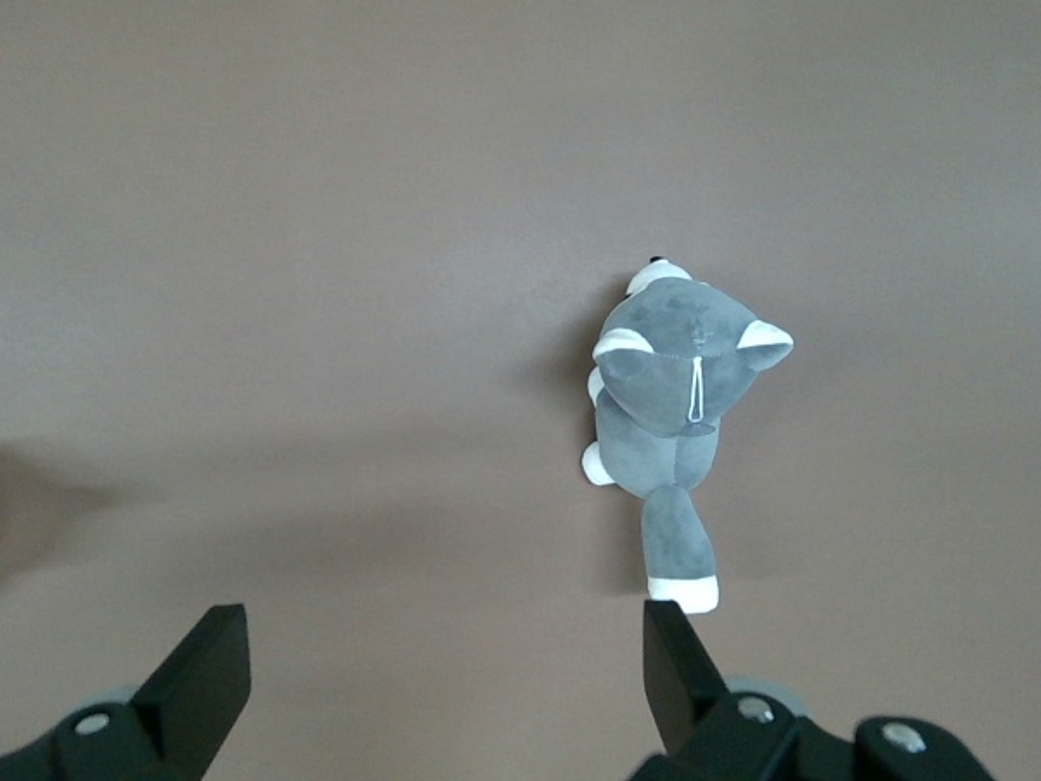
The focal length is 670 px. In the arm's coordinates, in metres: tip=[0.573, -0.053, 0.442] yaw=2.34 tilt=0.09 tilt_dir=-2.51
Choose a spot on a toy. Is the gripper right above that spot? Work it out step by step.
Toy: at (681, 352)
Where the gripper would land: (468, 422)
Gap right in the image ≈ 0.150 m
Gap up in the image ≈ 0.061 m
Image right, in the arm's axes = (cos(yaw), sin(yaw)) = (cos(2.34), sin(2.34)) = (-0.696, 0.718)
Image up, in the arm's axes = (-sin(yaw), cos(yaw)) = (-0.718, -0.696)
Move = gap right × image right + gap up × image up = 0.150 × (-0.696, 0.718) + 0.061 × (-0.718, -0.696) = (-0.148, 0.065) m
New position = tip + move = (0.573, -0.053) + (-0.148, 0.065) = (0.425, 0.012) m
Distance to move = √((-0.148)² + 0.065²) = 0.162 m
Lined up (within 0.02 m)? 0.162 ≥ 0.02, so no
